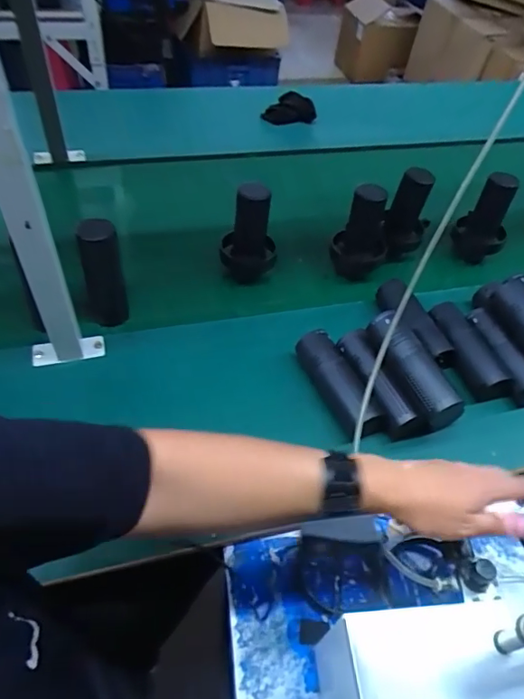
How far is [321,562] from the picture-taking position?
60.2 centimetres

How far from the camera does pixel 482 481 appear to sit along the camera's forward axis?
1.551 ft

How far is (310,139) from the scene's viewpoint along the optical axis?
1259 mm

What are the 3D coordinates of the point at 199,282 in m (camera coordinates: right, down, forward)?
(-0.112, -0.120, 0.900)

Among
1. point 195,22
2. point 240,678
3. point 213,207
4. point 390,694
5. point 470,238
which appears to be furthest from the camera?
point 195,22

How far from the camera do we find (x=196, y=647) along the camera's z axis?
1032 mm

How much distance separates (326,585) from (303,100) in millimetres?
1095

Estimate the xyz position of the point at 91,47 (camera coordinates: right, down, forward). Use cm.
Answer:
(-56.2, -99.7, 166.2)

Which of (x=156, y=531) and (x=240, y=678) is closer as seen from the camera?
(x=156, y=531)

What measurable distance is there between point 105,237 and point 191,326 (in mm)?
195

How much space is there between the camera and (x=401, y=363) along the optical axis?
2.242ft

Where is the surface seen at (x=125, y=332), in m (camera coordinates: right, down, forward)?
(-0.215, -0.026, 0.791)

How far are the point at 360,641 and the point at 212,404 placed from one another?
420 mm

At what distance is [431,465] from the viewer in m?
0.489

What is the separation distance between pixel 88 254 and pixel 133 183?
22.22 inches

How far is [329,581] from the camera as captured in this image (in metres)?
0.594

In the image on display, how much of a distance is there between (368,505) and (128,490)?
0.690 feet

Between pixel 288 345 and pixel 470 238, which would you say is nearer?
pixel 288 345

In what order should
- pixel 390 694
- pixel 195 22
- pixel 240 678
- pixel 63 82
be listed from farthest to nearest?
pixel 195 22, pixel 63 82, pixel 240 678, pixel 390 694

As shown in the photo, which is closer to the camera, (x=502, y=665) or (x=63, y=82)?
(x=502, y=665)

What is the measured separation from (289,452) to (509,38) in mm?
2667

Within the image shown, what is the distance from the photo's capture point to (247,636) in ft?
1.802

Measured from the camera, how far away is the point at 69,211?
1.357 m
